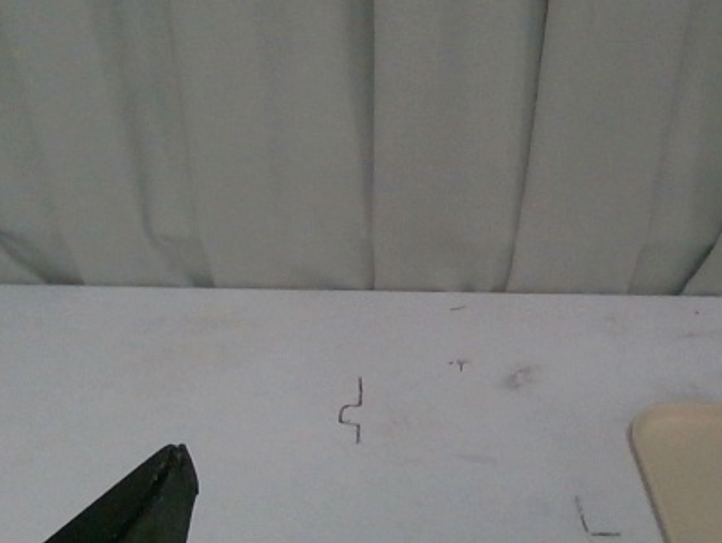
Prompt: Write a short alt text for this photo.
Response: A mostly bare white surface with a few dark pen marks, in front of a pale grey curtain.

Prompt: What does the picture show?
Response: It shows a white tabletop with small dark marks, a pleated grey curtain behind it, a dark gripper tip at the lower left and part of a beige object at the lower right.

Prompt: Checking: how far is the counter @ (194, 380) from my camera right now? Give it in inches. Roughly is fine. Digits only.
Response: 21

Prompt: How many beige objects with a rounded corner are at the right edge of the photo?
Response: One

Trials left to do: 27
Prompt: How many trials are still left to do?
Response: 27 trials

